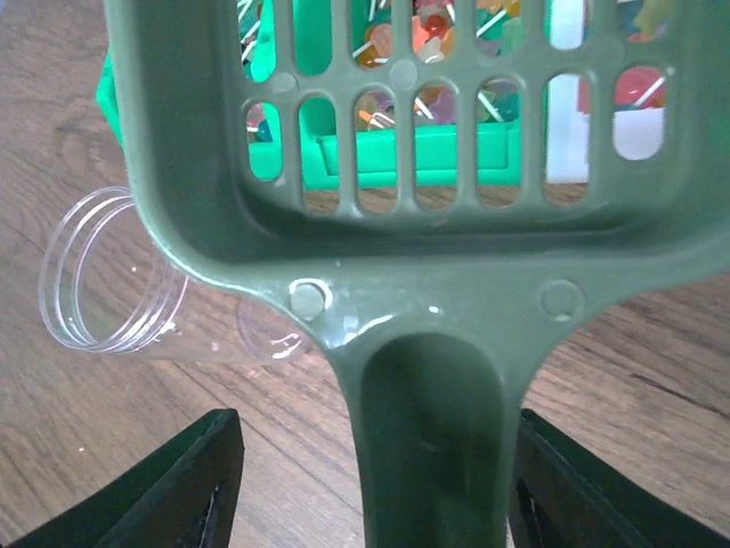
farther from camera: the point at (83, 37) than the point at (643, 349)? (Y/N)
Answer: Y
What distance separates the point at (663, 486) from the camera?
Answer: 18.0 centimeters
Which of these is closer to the viewer: the point at (258, 42) or the point at (147, 88)?
Answer: the point at (147, 88)
How far is the point at (372, 272) from where the picture was taken?
Answer: 6.6 centimeters
distance camera the point at (399, 386)
Answer: 7.8 centimeters
